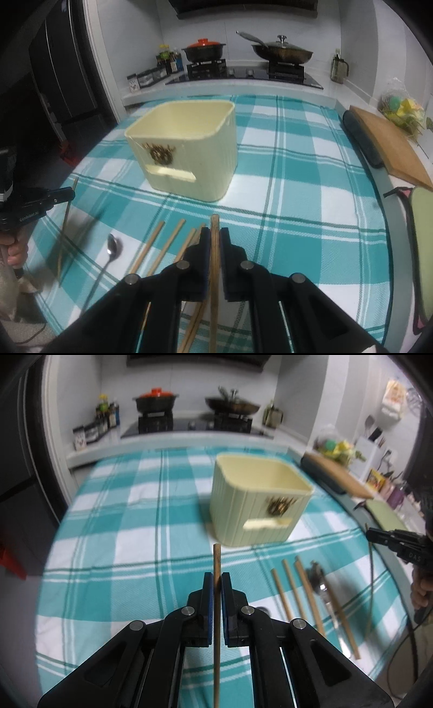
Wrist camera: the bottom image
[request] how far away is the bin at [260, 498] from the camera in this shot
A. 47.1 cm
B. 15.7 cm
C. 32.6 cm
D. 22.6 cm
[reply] D. 22.6 cm
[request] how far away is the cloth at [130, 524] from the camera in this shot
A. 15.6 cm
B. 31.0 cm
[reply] B. 31.0 cm
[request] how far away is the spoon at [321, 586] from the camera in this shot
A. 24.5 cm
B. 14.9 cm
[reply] A. 24.5 cm
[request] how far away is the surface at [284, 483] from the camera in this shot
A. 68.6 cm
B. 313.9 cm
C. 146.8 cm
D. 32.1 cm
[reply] D. 32.1 cm
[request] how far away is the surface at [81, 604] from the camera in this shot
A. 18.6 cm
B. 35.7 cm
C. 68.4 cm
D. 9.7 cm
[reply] A. 18.6 cm
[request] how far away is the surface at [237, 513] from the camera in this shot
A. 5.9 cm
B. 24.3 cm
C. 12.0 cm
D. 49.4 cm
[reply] B. 24.3 cm
